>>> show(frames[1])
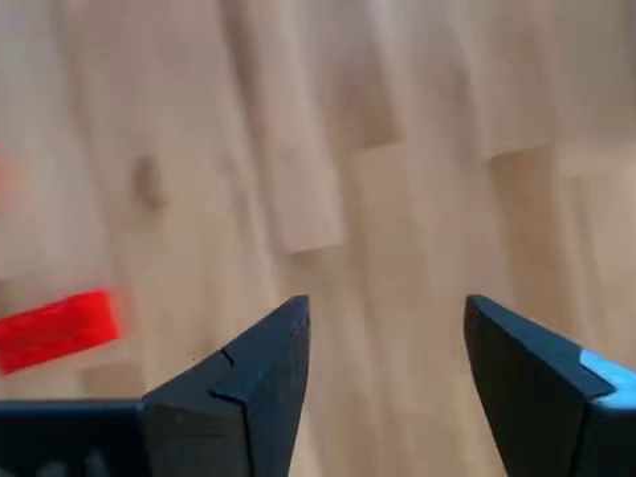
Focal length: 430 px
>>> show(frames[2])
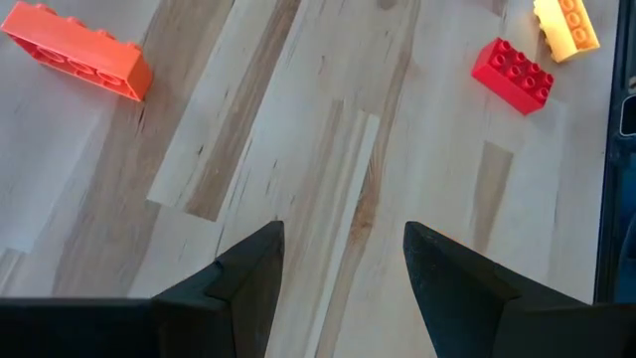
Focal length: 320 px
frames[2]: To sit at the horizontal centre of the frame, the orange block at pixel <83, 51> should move right.
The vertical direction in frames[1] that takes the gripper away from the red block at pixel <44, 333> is up.
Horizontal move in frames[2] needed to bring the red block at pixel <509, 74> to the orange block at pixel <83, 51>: left.
